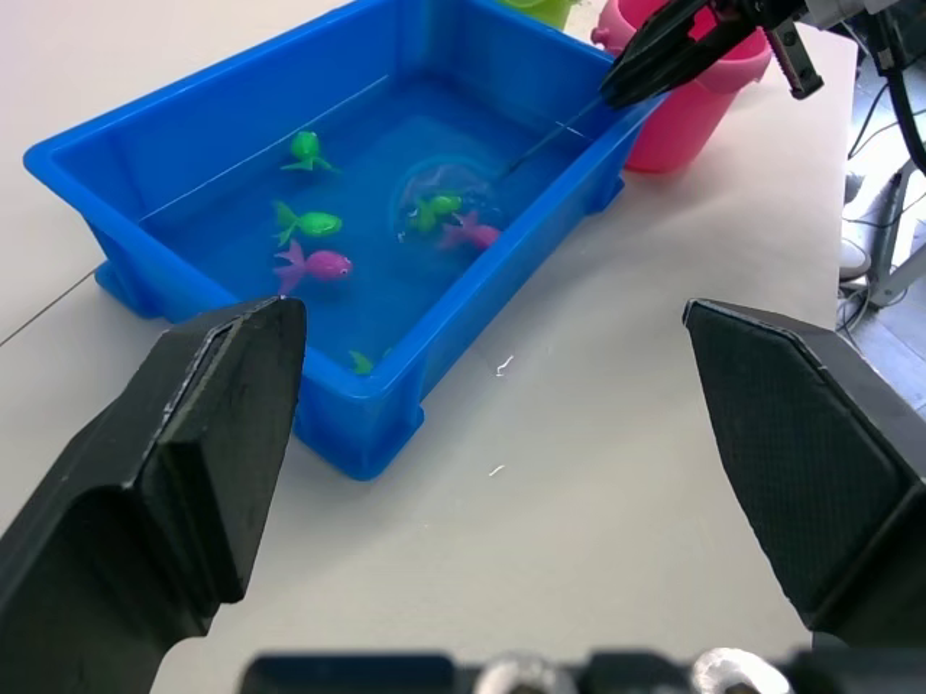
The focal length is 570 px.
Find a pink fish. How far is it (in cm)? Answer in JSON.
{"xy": [326, 266], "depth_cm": 27.7}
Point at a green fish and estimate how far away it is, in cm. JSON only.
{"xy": [316, 224], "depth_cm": 28.9}
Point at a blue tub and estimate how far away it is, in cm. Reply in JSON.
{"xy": [400, 83], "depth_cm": 36.5}
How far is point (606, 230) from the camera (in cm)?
33.8
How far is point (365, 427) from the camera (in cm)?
19.4
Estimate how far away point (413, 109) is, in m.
0.360
